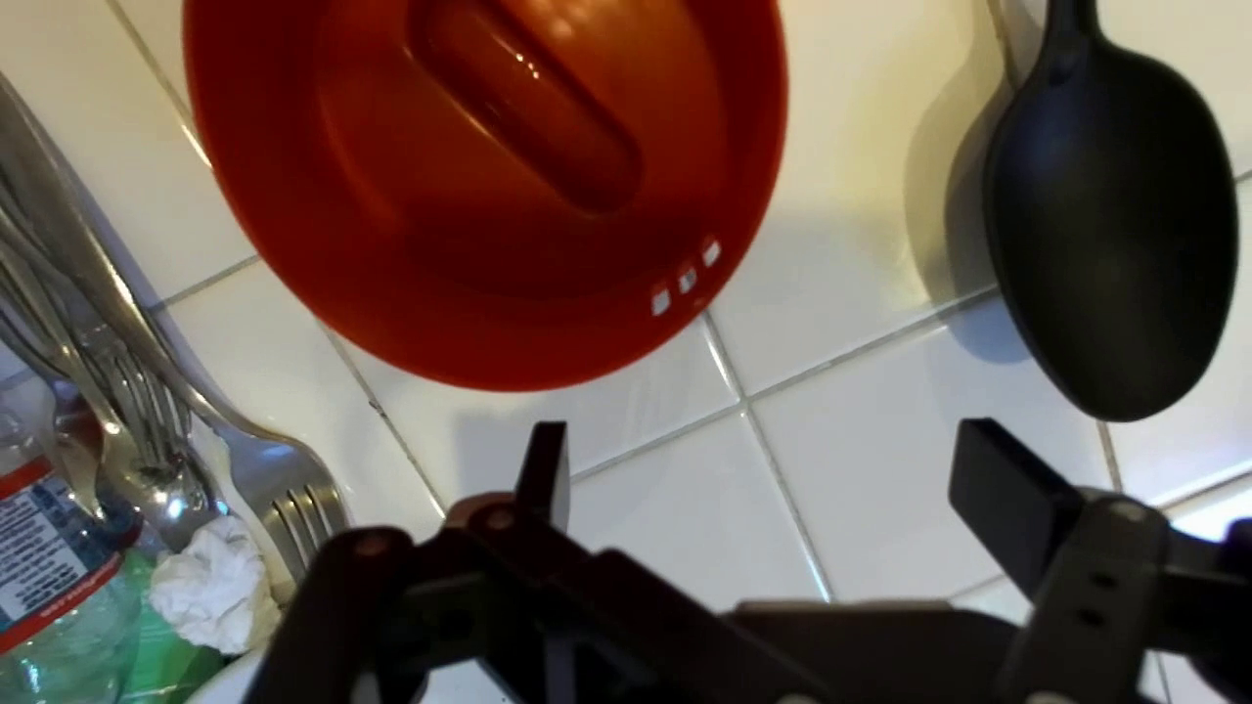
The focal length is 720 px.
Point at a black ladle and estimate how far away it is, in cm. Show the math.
Pixel: (1116, 234)
Edges: (1111, 42), (1111, 421)
Size in the image = 421 − 42 = 379 px
True size ≈ 10.7 cm
Distance = focal length × true size / size in the image = 720 × 10.7 / 379 = 20.3 cm
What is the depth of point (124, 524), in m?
0.228
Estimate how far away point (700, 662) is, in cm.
7.6
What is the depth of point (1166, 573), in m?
0.101
